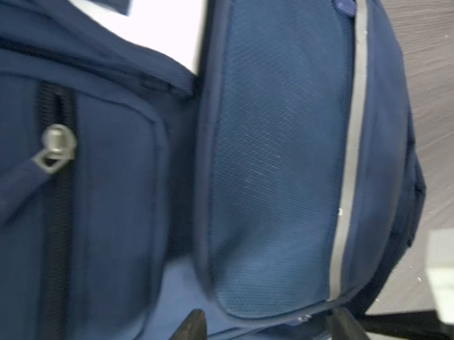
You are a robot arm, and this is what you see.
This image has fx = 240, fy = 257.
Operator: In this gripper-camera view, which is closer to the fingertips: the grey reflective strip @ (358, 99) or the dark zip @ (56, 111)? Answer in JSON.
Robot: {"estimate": "dark zip"}
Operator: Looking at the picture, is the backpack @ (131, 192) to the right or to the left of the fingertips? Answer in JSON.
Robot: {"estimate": "left"}
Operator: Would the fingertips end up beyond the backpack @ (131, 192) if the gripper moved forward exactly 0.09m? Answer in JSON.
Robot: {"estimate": true}
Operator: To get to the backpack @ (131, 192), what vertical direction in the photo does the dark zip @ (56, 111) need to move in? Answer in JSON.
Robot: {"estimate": "down"}
